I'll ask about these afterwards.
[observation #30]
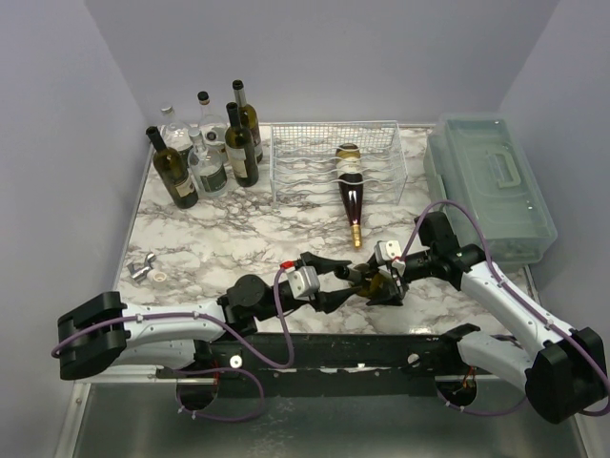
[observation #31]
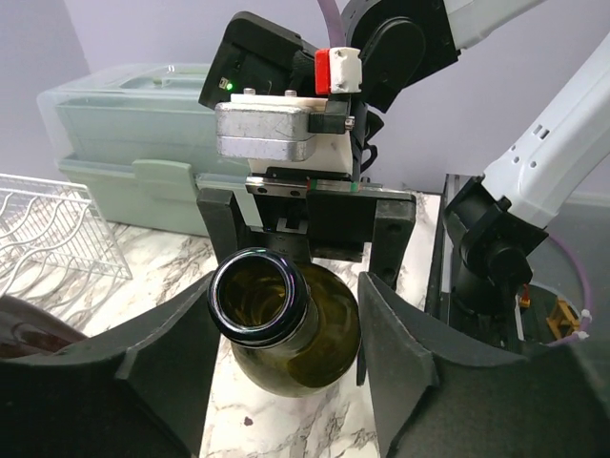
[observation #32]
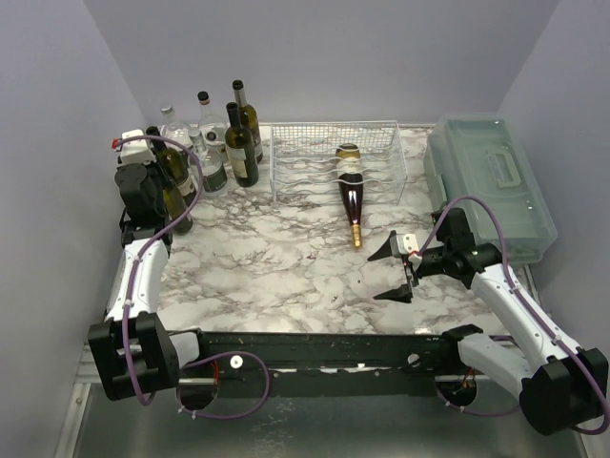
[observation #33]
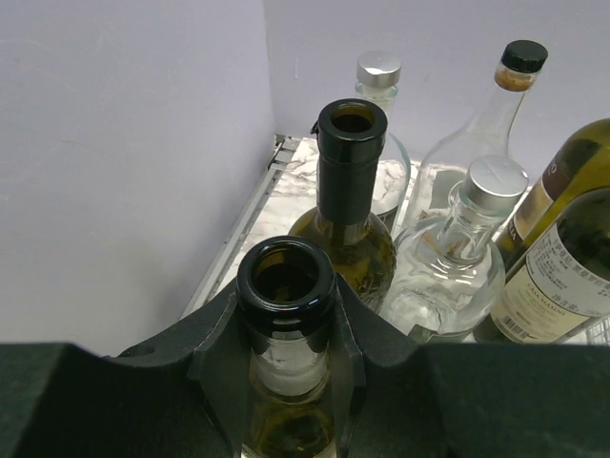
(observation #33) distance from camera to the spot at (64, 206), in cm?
24.6
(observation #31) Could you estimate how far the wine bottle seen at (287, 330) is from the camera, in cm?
10.5
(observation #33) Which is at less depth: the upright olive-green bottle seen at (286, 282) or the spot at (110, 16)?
upright olive-green bottle seen at (286, 282)
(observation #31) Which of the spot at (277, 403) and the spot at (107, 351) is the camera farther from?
spot at (277, 403)
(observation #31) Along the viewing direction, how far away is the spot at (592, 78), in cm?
28.6
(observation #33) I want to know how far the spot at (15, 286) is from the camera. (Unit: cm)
22.7
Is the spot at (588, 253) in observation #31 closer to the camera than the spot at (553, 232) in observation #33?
no
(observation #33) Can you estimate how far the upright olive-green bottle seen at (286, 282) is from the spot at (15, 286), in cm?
20.1
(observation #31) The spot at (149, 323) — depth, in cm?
9.2
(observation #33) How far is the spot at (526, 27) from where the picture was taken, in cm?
38.9
